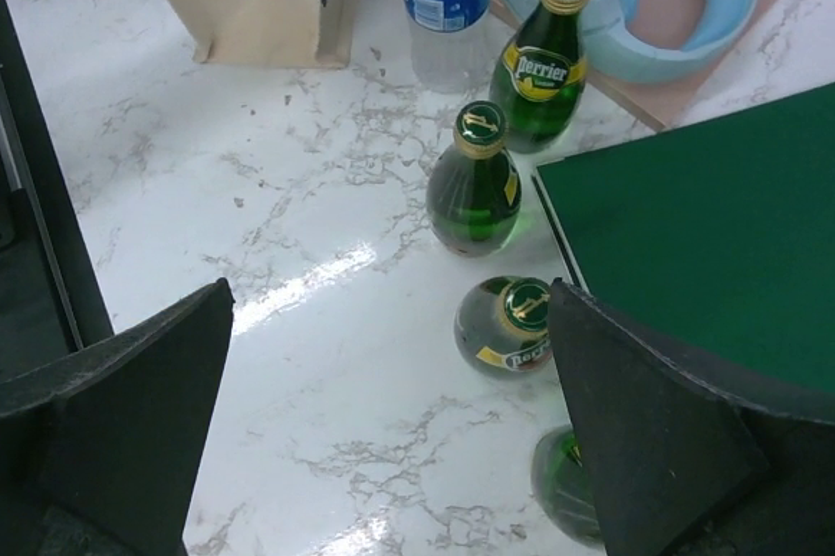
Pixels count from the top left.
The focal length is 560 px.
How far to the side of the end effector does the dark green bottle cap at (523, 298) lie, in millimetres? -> 62 right
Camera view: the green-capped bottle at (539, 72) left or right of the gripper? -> right
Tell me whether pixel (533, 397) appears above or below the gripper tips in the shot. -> below
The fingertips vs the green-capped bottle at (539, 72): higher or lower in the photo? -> lower
